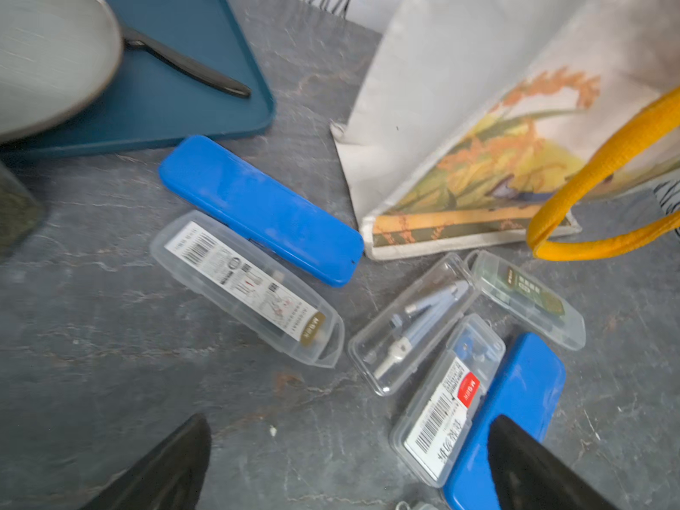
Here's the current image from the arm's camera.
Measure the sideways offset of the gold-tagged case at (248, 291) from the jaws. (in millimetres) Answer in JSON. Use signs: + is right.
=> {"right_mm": -68}
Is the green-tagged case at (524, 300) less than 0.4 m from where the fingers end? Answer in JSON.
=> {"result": true}
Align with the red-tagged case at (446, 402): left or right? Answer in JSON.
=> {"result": "right"}
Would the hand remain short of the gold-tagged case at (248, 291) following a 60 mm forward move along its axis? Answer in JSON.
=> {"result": true}
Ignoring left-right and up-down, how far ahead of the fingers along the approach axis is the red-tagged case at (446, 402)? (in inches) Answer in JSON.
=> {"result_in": 3.2}
